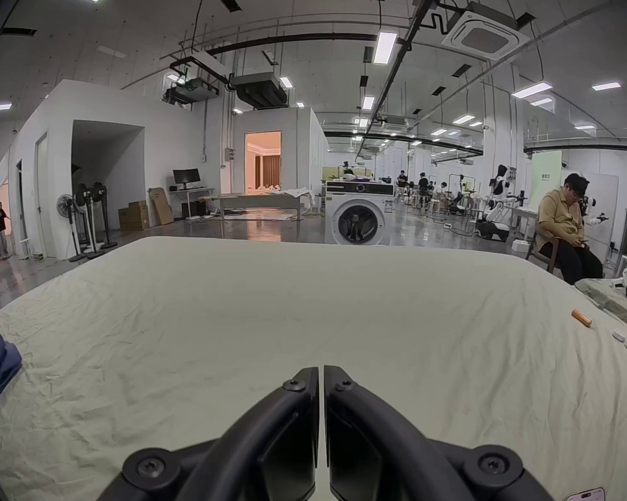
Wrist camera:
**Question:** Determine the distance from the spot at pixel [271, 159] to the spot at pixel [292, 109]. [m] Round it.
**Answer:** 1.6 metres

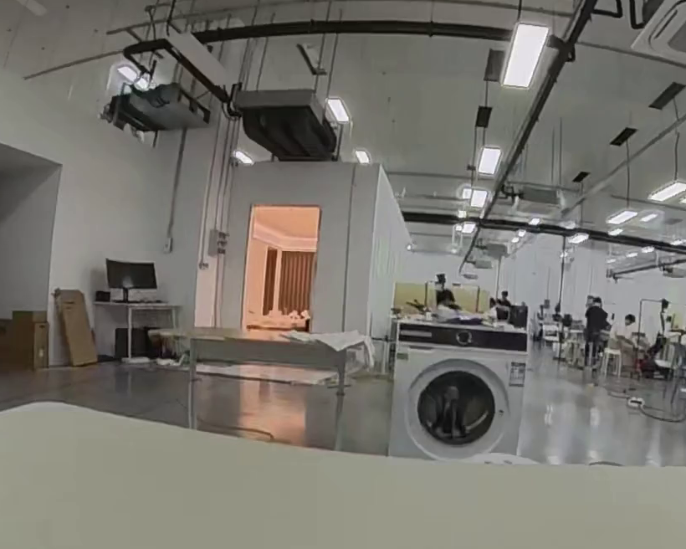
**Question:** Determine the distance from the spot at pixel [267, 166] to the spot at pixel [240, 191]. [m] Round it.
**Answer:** 0.6 metres

